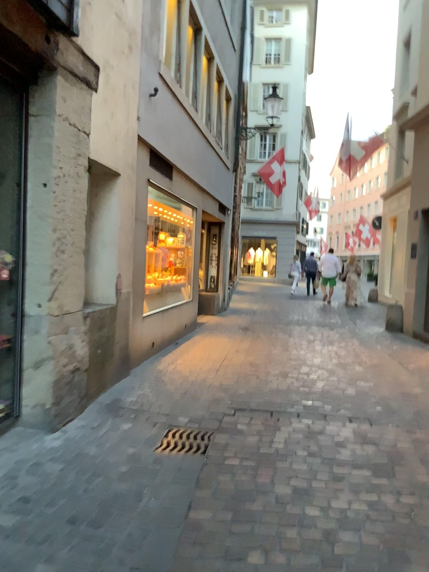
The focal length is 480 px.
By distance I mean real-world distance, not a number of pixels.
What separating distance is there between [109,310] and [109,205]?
1.01 metres

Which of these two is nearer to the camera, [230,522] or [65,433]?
[230,522]

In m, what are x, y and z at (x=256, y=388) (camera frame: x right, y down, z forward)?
(0.45, 1.14, 4.99)

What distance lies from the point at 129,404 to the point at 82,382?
22.0 inches

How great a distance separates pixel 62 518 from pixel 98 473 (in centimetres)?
51

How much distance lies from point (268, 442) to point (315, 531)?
1.18m

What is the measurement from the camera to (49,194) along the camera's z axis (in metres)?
3.35

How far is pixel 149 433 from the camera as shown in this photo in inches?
142

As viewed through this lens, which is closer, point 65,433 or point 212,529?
point 212,529

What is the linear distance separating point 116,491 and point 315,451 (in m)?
1.46

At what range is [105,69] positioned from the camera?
13.5 feet

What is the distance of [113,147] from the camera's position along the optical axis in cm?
444

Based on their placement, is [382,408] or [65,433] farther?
[382,408]

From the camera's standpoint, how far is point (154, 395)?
14.9ft

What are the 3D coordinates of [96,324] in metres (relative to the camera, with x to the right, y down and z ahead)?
(-1.02, 0.38, 4.16)

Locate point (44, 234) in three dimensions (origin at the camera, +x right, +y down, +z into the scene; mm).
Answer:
(-1191, -318, 3371)

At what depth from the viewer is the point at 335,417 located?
13.6 ft

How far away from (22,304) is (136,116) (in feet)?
7.44

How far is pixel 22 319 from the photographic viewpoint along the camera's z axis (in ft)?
11.4

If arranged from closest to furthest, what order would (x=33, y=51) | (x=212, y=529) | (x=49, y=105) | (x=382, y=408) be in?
(x=212, y=529) < (x=33, y=51) < (x=49, y=105) < (x=382, y=408)

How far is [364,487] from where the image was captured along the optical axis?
2.88 meters

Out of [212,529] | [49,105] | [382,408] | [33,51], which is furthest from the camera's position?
[382,408]

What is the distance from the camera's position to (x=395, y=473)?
309cm
